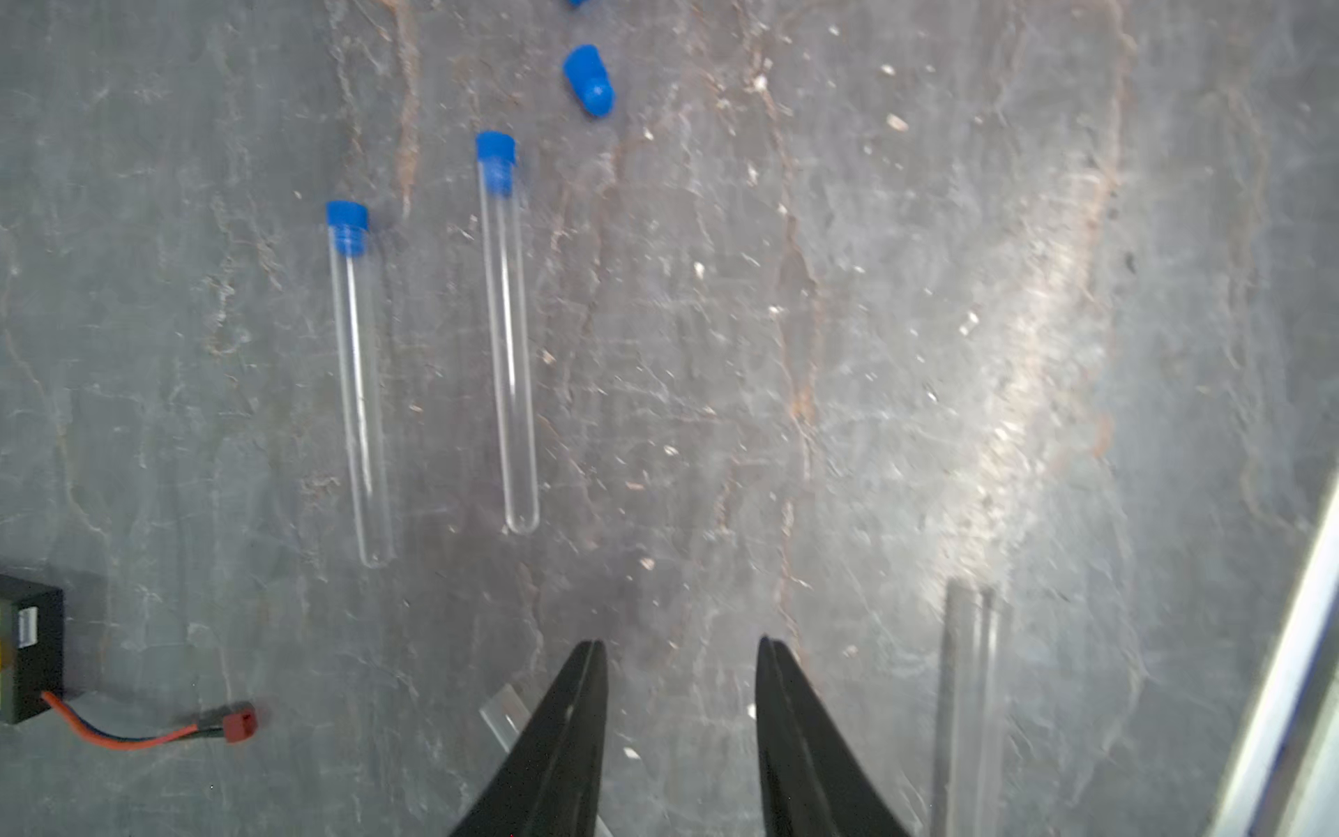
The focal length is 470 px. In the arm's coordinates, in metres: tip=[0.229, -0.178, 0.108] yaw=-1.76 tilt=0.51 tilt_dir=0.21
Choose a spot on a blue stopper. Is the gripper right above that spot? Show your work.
Blue stopper: at (583, 65)
Where the gripper would land: (729, 537)
Gap right in the image ≈ -0.057 m
Gap up in the image ≈ 0.180 m
Image right, in the arm's axes = (cos(yaw), sin(yaw)) = (cos(-1.76), sin(-1.76)) = (-0.188, -0.982)
Image up, in the arm's axes = (-sin(yaw), cos(yaw)) = (0.982, -0.188)
Move = gap right * image right + gap up * image up = -0.057 * (-0.188, -0.982) + 0.180 * (0.982, -0.188) = (0.187, 0.022) m
Goal = tip + move = (0.229, -0.178) + (0.187, 0.022) = (0.416, -0.156) m
Distance to move = sqrt(0.187^2 + 0.022^2) = 0.188 m
Lined up (within 0.02 m)? 0.188 >= 0.02, so no
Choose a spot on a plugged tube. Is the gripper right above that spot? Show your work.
Plugged tube: at (499, 204)
Where the gripper would land: (729, 537)
Gap right in the image ≈ -0.102 m
Gap up in the image ≈ 0.136 m
Image right, in the arm's axes = (cos(yaw), sin(yaw)) = (cos(-1.76), sin(-1.76)) = (-0.188, -0.982)
Image up, in the arm's axes = (-sin(yaw), cos(yaw)) = (0.982, -0.188)
Move = gap right * image right + gap up * image up = -0.102 * (-0.188, -0.982) + 0.136 * (0.982, -0.188) = (0.153, 0.075) m
Goal = tip + move = (0.229, -0.178) + (0.153, 0.075) = (0.382, -0.103) m
Distance to move = sqrt(0.153^2 + 0.075^2) = 0.170 m
Lined up (within 0.02 m)? 0.170 >= 0.02, so no
